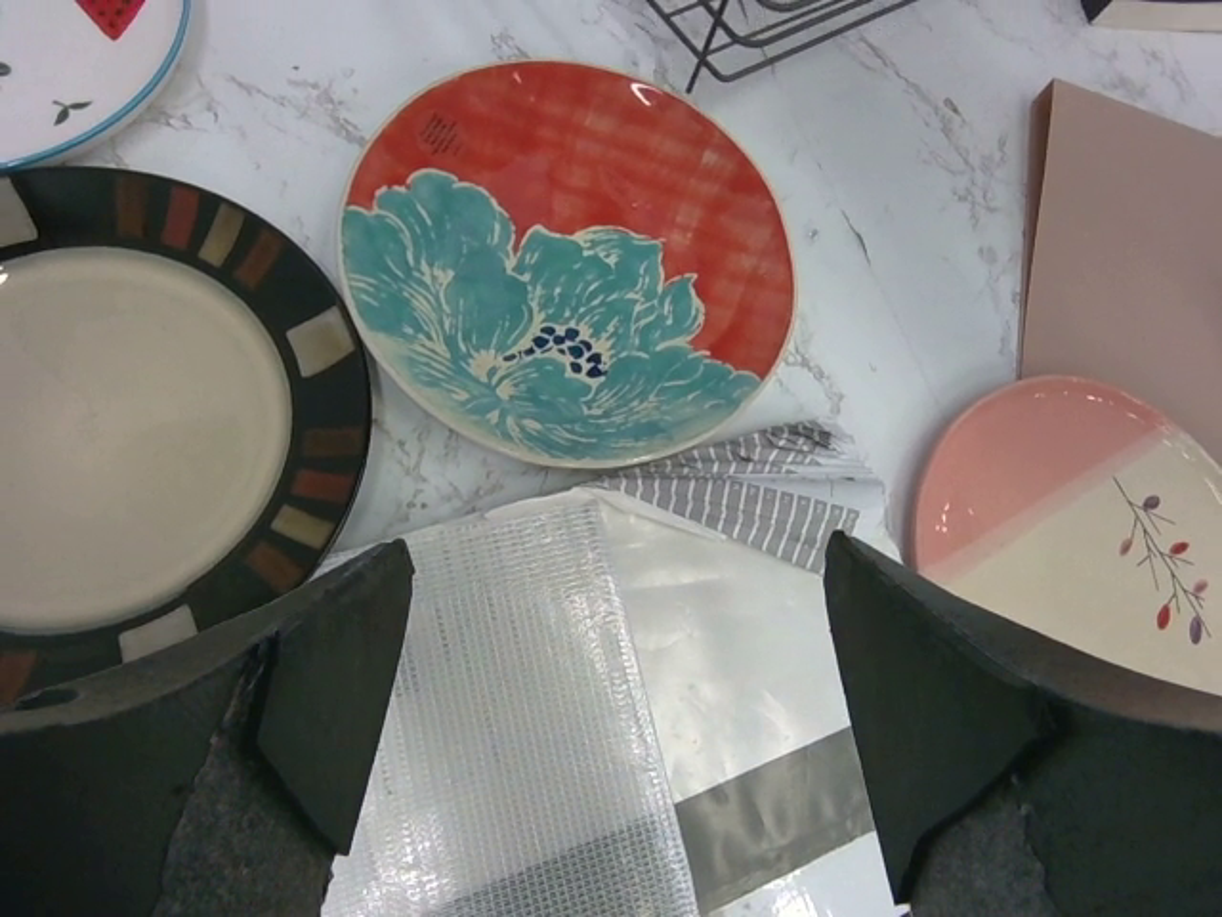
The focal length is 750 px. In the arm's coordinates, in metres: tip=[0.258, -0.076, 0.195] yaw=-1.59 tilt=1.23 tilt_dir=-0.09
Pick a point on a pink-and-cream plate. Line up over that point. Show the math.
Pink-and-cream plate: pixel (1066, 514)
Spot straight below the gripper: (539, 644)
Error right in the picture ≈ 0.275 m
Error up in the picture ≈ 0.071 m
Picture right, in the arm's axes = (cos(yaw), sin(yaw)) = (cos(-1.59), sin(-1.59)) = (-0.019, -1.000)
Picture up, in the arm's axes = (-sin(yaw), cos(yaw)) = (1.000, -0.019)
Move = error right × picture right + error up × picture up = 0.275 × (-0.019, -1.000) + 0.071 × (1.000, -0.019) = (0.066, -0.276) m
New position = tip + move = (0.258, -0.076) + (0.066, -0.276) = (0.324, -0.352) m
Length of the move = √(0.066² + (-0.276)²) = 0.284 m
Lined up already (within 0.02 m)? 0.284 ≥ 0.02, so no
